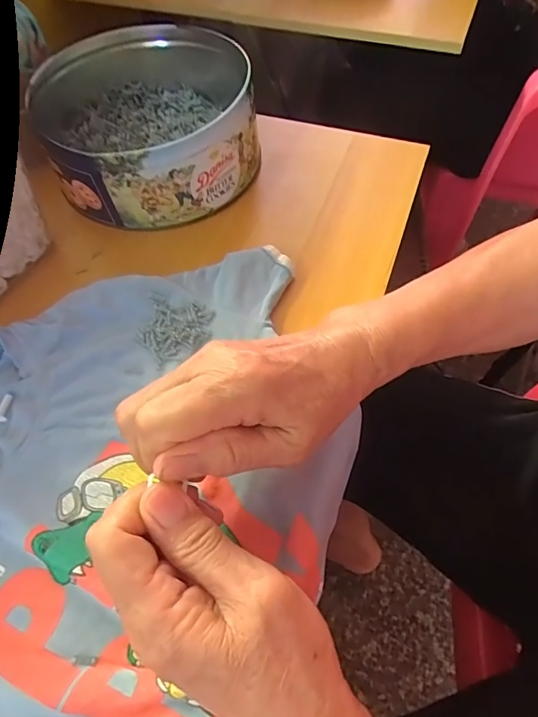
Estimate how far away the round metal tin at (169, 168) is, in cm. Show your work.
Edge pixels: (31, 126), (257, 127)
True size: about 20.4 cm
Apparent size = sqrt((257 - 31)^2 + (127 - 126)^2) = 226 px
Focal length: about 450 px
Depth = focal length * true size / apparent size = 450 * 20.4 / 226 = 40.6 cm
